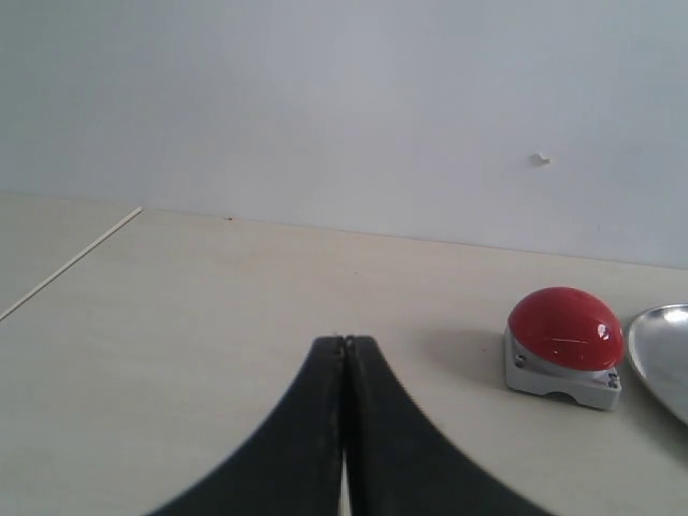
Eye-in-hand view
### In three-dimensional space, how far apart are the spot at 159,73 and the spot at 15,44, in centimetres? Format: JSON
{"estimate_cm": 18.2}

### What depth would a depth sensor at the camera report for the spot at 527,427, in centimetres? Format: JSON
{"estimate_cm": 40.6}

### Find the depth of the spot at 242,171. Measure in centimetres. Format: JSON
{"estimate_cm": 69.2}

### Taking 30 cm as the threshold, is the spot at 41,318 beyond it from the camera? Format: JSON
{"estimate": true}

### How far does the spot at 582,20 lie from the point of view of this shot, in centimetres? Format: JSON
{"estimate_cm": 55.8}

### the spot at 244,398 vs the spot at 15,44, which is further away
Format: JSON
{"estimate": "spot at 15,44"}

